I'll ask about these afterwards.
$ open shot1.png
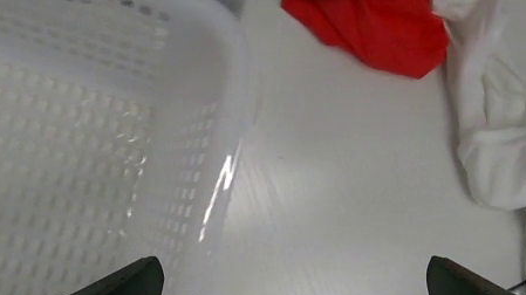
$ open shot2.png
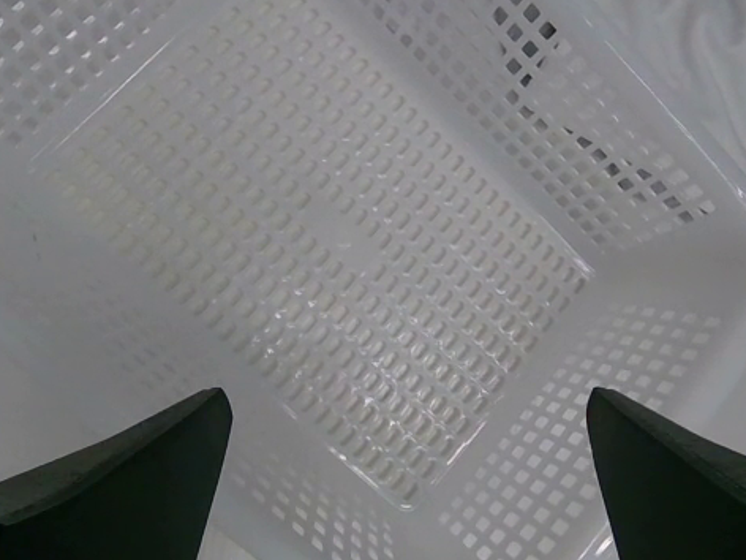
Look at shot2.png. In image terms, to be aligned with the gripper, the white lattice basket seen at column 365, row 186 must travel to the right.
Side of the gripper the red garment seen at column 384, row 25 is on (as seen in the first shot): right
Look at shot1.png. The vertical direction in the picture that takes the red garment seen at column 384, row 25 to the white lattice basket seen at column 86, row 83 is down.
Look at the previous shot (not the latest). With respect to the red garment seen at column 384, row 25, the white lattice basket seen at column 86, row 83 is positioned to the left in the frame.
